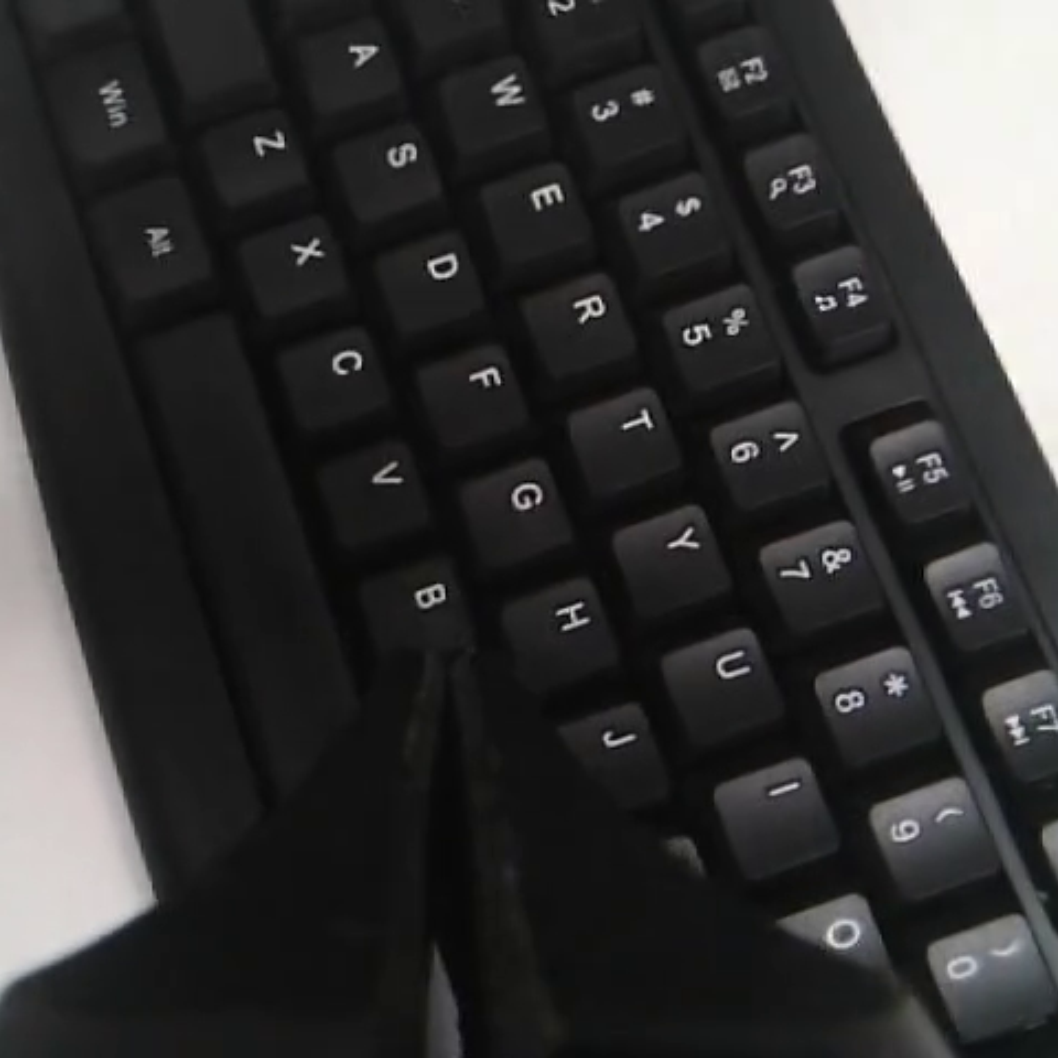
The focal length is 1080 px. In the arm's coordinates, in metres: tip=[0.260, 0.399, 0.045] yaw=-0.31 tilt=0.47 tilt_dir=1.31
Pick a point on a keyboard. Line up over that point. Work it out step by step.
Keyboard: pixel (538, 331)
Going straight down, the gripper lands at: (443, 749)
Error right in the image ≈ 0.013 m
Error up in the image ≈ 0.062 m
Image right, in the arm's axes = (cos(yaw), sin(yaw)) = (cos(-0.31), sin(-0.31)) = (0.952, -0.305)
Image up, in the arm's axes = (-sin(yaw), cos(yaw)) = (0.305, 0.952)
Move = error right × image right + error up × image up = 0.013 × (0.952, -0.305) + 0.062 × (0.305, 0.952) = (0.031, 0.055) m
Target = tip + move = (0.260, 0.399) + (0.031, 0.055) = (0.291, 0.454) m
Length of the move = √(0.031² + 0.055²) = 0.063 m
Lined up already (within 0.02 m)? 0.063 ≥ 0.02, so no
